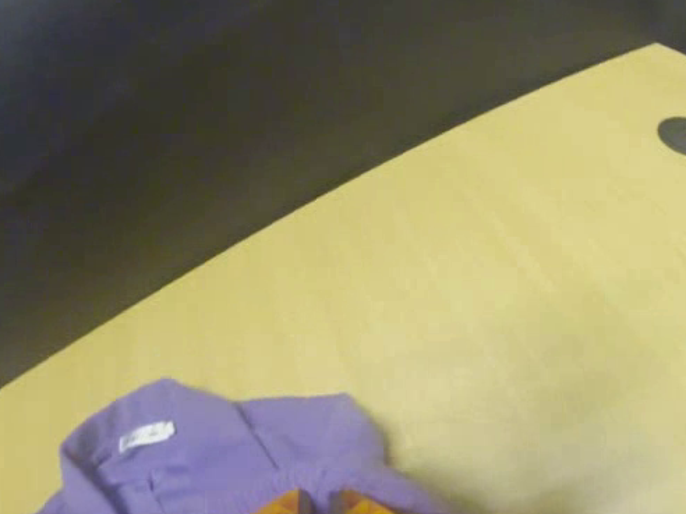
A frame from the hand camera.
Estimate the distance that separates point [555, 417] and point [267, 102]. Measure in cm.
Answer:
approximately 29.1 cm
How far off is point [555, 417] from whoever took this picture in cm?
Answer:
approximately 19.7 cm
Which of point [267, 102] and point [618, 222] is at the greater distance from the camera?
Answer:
point [267, 102]
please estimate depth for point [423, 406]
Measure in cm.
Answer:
approximately 23.0 cm
